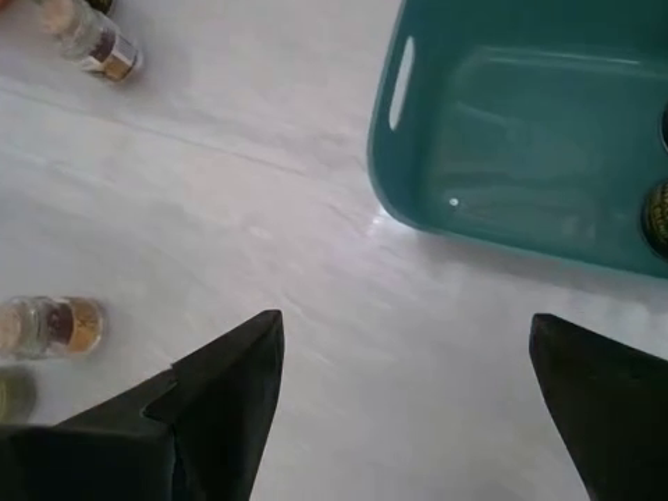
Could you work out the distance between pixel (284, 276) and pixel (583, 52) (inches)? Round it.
It's about 9 in.

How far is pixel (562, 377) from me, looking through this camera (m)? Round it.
About 0.09 m.

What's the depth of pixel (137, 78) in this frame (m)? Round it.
0.35 m from the camera.

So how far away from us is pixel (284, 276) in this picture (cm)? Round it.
Somewhere near 29 cm.

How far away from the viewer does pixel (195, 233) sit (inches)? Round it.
About 12 in.

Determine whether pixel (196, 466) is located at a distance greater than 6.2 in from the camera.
No

